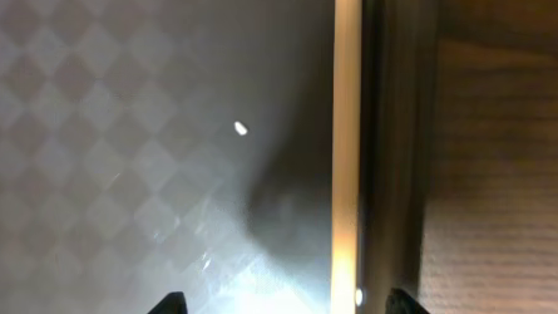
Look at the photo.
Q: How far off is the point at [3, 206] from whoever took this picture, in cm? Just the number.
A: 14.3
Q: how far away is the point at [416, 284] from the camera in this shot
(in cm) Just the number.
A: 12.3
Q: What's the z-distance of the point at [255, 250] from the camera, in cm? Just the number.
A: 12.8
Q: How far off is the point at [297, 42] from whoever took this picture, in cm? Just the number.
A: 11.9
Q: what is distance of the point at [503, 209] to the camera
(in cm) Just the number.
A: 11.7
